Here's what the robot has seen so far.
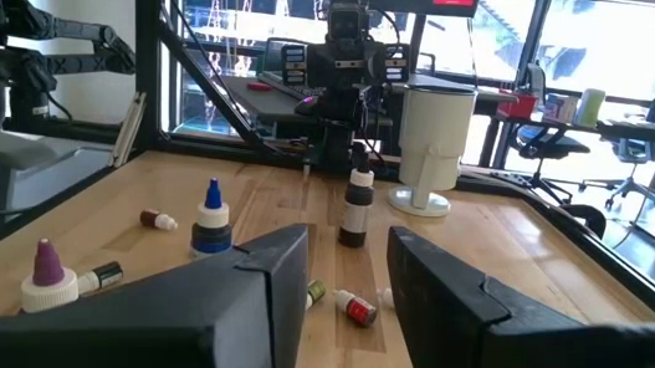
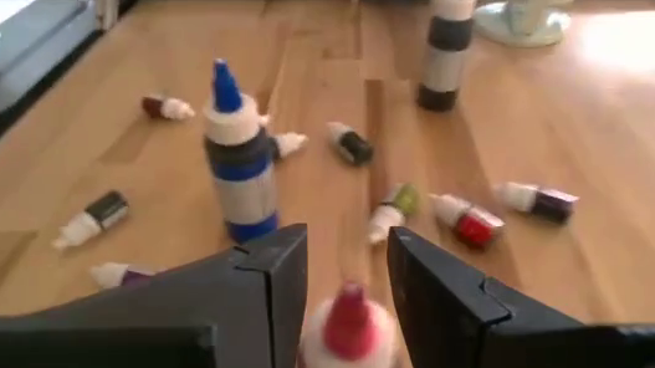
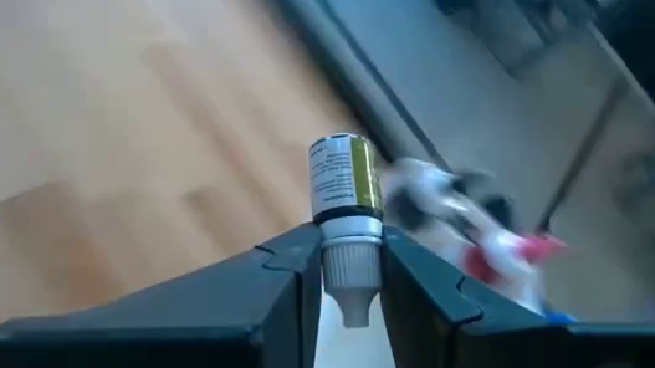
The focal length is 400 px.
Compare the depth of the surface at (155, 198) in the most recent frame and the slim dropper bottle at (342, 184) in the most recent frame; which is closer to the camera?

the slim dropper bottle at (342, 184) in the most recent frame

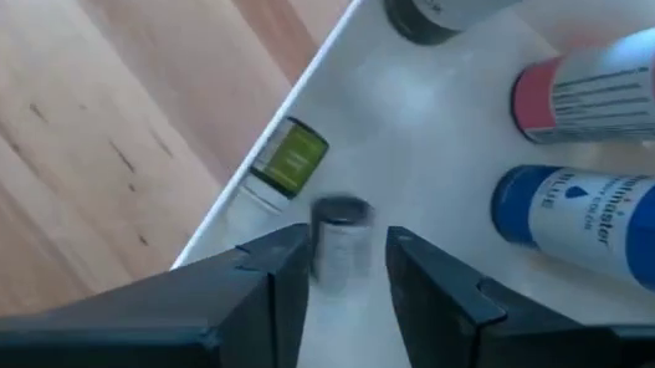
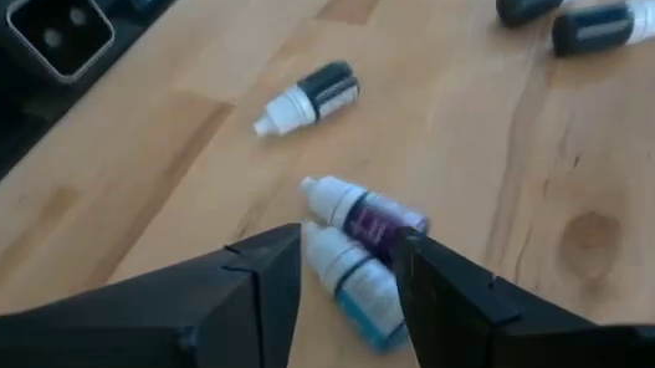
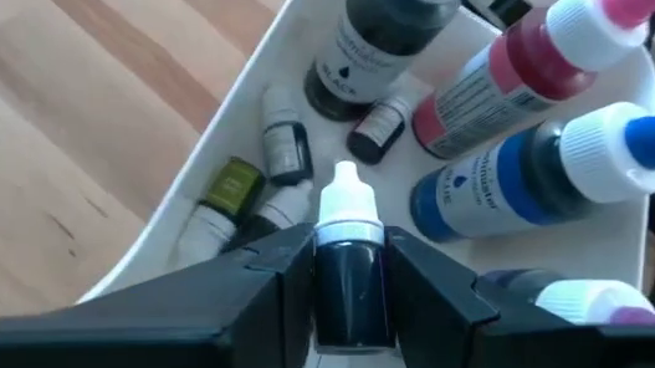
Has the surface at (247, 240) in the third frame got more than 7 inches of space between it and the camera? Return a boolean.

true

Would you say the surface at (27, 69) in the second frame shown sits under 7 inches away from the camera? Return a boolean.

false

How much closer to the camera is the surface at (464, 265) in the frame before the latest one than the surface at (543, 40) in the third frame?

100.4 inches

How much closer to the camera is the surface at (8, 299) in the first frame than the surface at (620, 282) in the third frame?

80.4 inches

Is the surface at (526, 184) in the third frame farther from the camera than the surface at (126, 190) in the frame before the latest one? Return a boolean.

true

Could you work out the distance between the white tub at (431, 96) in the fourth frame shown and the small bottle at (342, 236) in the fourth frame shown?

about 2.7 inches

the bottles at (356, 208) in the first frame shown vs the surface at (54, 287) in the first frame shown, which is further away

the bottles at (356, 208) in the first frame shown

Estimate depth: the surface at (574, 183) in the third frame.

about 100.9 inches

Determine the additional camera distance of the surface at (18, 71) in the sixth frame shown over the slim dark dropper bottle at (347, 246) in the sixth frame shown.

about 2.5 inches

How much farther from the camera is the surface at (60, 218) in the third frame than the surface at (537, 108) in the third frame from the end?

2.7 inches

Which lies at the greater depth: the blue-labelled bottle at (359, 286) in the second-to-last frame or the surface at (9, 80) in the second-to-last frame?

the surface at (9, 80) in the second-to-last frame

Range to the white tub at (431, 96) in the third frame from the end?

about 6.3 inches

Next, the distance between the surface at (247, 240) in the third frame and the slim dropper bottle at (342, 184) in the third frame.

about 7.4 inches

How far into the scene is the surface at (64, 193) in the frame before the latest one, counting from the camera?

about 7.2 inches

